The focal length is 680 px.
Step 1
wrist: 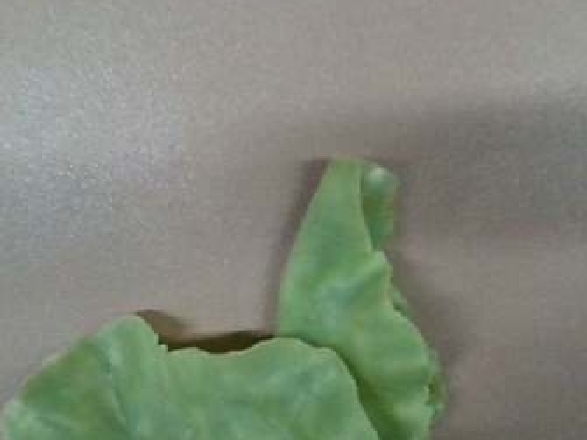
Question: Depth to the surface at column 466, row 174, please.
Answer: Roughly 15.3 cm.

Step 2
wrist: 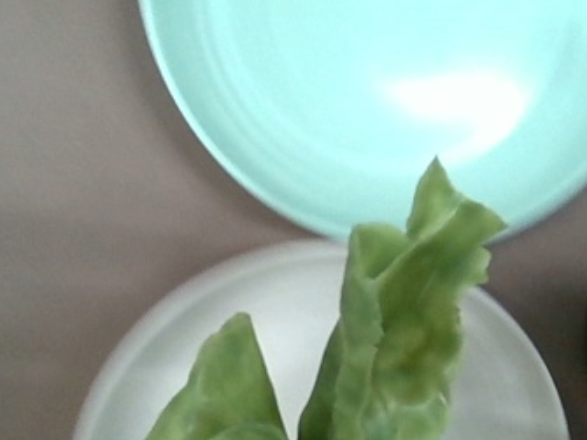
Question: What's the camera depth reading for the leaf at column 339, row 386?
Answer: I'd estimate 12.7 cm.

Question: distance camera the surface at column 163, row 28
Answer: The camera is 24.5 cm from the surface at column 163, row 28.

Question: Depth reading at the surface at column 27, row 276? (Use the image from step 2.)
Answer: It's 26.8 cm away.

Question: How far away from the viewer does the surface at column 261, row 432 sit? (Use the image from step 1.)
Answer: It's about 14.9 cm away.

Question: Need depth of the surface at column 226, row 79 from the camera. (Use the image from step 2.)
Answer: Approximately 25.6 cm.

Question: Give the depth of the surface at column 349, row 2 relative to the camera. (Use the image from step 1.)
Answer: Depth: 15.1 cm.

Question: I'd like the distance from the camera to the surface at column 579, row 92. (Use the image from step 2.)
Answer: Roughly 26.5 cm from the viewpoint.

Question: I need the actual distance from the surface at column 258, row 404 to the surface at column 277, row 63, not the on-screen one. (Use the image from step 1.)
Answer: Roughly 7.5 cm in a straight line.

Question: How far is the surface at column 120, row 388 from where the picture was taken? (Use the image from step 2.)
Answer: It's 25.3 cm away.

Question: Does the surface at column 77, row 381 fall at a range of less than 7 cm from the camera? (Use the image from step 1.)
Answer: Nope.

